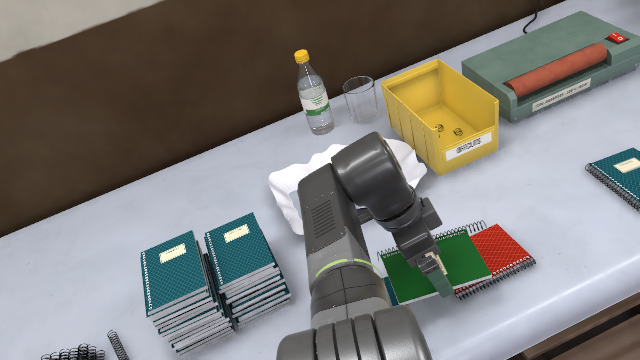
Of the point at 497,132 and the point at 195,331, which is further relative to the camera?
the point at 497,132

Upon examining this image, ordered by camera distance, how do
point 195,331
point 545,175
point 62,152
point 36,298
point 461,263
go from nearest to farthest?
point 461,263 → point 195,331 → point 545,175 → point 36,298 → point 62,152

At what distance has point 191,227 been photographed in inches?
44.77

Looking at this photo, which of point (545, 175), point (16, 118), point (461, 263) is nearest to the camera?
point (461, 263)

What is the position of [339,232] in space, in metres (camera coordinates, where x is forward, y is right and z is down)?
(0.533, 0.020, 0.055)

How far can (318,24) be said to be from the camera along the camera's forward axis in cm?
129.5

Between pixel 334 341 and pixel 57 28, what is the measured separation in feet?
3.457

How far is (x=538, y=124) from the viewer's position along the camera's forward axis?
111.1 cm

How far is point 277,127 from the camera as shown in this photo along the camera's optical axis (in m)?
1.361

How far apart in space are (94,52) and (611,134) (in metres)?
1.117

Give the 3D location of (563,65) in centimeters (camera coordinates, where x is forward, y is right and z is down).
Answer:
(111.1, 52.8, -24.8)

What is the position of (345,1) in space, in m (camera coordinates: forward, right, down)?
(1.287, 0.064, -0.449)

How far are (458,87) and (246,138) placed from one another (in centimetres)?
55.7

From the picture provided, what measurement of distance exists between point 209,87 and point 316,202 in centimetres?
77.8

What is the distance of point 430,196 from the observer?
1.027 metres

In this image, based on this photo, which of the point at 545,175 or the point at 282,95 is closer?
the point at 545,175

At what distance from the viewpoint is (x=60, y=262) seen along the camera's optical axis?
3.798 ft

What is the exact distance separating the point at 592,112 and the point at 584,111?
16mm

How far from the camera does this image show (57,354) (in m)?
0.955

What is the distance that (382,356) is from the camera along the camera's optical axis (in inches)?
12.13

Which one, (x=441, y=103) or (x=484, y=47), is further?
(x=484, y=47)

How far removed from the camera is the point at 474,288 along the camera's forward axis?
0.835 metres

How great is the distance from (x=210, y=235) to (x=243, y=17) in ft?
1.837
